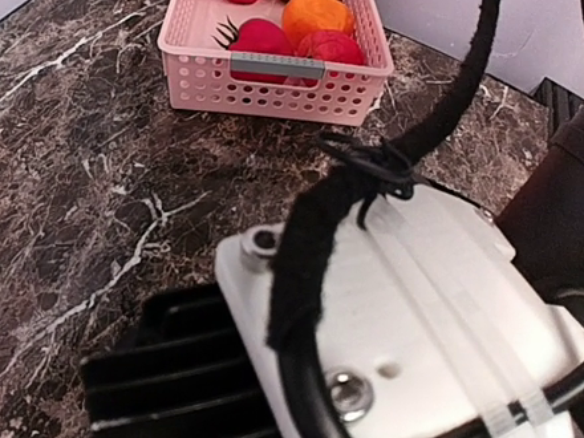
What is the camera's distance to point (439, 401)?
0.052 meters

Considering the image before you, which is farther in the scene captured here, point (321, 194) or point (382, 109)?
point (382, 109)

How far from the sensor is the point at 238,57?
0.360 m

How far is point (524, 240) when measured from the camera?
97 millimetres

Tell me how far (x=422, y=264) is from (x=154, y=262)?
0.300 metres

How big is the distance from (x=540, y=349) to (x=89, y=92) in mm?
468

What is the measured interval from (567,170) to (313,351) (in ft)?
0.260

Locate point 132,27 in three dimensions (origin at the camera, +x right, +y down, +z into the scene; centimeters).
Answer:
(-19.0, -23.5, 49.6)

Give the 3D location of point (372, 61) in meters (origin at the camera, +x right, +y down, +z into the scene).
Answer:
(0.082, -0.154, 0.429)

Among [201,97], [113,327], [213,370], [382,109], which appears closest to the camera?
[213,370]

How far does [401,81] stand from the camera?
0.511 m

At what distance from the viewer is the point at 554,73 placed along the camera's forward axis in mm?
582

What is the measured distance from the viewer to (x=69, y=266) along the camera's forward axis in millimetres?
324

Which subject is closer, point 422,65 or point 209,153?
point 209,153

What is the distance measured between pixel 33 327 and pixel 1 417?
73 mm

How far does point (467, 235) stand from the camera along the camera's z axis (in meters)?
0.077

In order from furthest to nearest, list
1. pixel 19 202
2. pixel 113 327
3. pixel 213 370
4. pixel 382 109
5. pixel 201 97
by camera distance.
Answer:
pixel 382 109
pixel 201 97
pixel 19 202
pixel 113 327
pixel 213 370

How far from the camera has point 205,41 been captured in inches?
19.31

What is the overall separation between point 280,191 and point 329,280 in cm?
33.3

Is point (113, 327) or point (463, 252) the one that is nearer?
point (463, 252)

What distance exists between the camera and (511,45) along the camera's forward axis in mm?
580

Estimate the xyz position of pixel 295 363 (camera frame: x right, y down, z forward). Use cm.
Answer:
(0.1, 1.6, 4.9)
